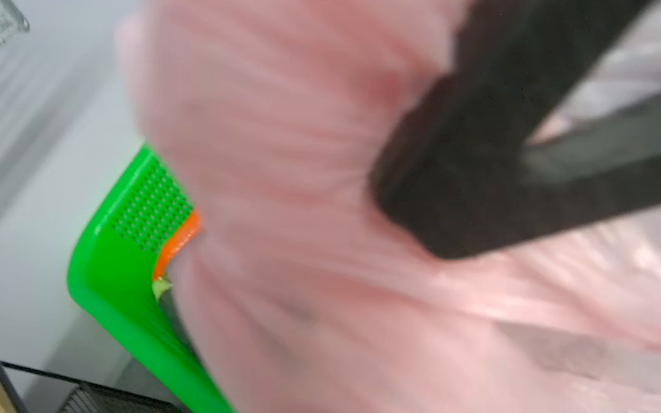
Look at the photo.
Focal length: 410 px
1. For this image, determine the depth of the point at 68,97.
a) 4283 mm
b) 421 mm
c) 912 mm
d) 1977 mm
b
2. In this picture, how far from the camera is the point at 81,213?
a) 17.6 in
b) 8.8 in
a
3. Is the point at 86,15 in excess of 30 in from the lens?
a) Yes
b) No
b
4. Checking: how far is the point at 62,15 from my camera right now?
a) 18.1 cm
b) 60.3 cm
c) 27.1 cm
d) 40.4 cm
d
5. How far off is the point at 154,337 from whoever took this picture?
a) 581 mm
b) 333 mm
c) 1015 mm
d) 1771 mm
b
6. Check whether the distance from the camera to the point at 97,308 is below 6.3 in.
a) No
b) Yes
a
